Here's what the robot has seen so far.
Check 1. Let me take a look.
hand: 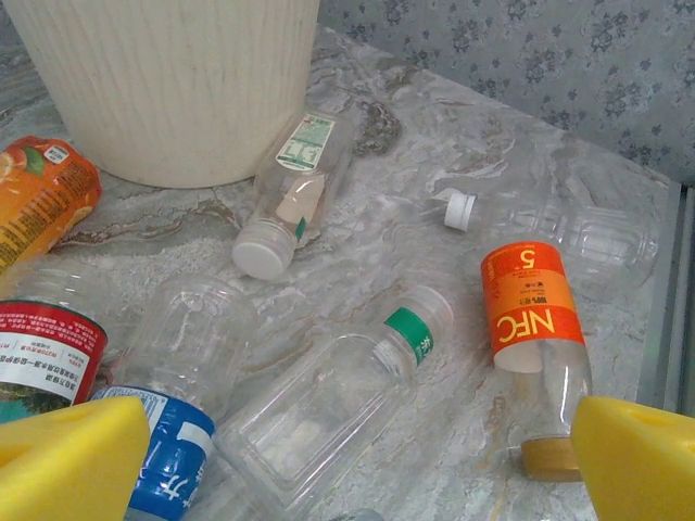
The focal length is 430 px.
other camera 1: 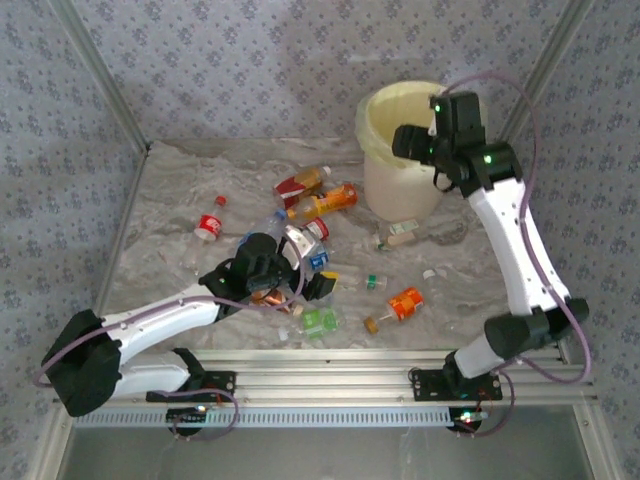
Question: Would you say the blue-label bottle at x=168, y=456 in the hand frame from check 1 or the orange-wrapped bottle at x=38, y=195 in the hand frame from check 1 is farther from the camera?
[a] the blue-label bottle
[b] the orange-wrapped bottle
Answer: b

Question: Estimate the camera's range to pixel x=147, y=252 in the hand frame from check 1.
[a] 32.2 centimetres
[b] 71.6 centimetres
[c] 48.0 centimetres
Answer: a

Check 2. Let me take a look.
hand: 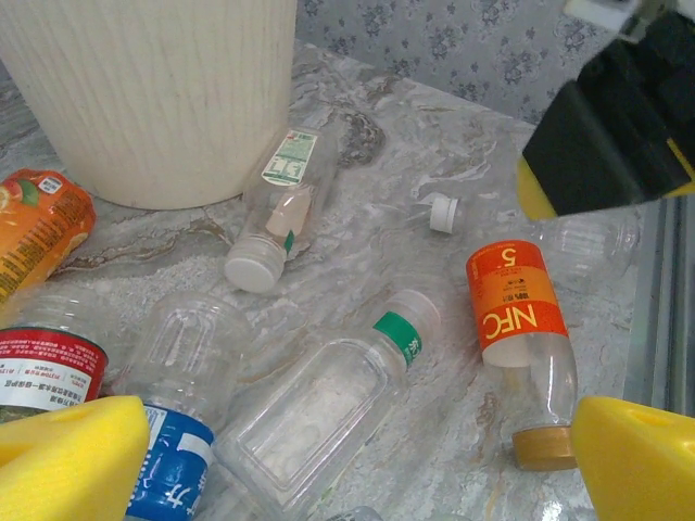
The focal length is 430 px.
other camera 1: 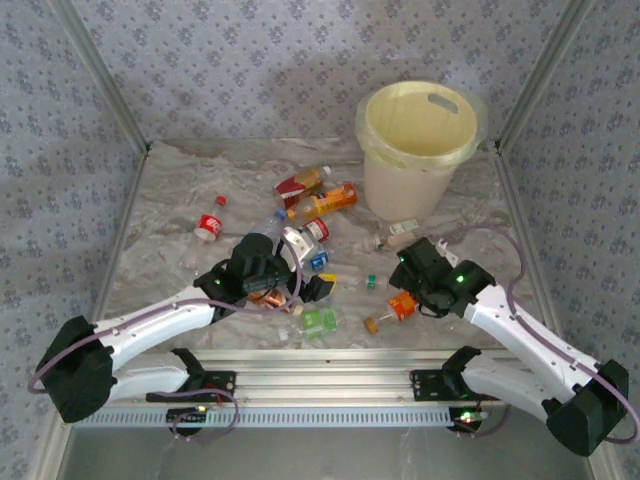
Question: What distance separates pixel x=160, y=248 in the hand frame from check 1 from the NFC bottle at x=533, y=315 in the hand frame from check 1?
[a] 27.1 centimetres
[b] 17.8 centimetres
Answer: a

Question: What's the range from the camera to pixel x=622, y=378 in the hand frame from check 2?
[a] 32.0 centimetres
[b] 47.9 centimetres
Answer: a

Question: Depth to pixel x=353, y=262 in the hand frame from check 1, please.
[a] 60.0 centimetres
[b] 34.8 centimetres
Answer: b

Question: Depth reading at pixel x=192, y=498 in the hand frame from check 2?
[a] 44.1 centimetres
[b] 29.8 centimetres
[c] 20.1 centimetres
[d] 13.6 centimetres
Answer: c

